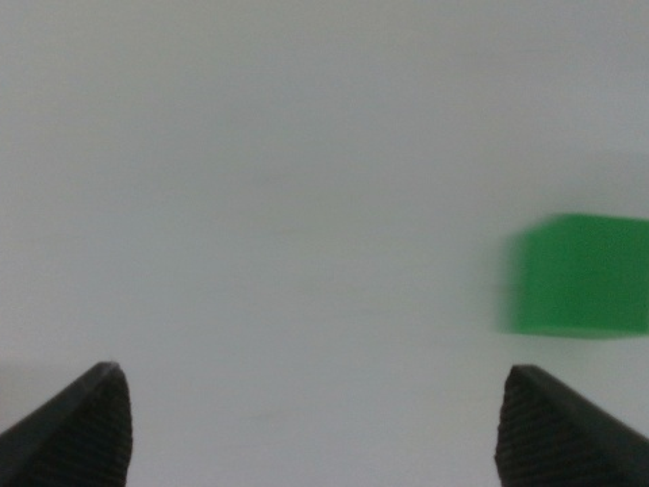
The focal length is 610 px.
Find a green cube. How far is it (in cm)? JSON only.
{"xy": [587, 261], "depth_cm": 26.8}
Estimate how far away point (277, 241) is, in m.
0.326
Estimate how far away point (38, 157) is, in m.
0.322
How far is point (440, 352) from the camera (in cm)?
31.6
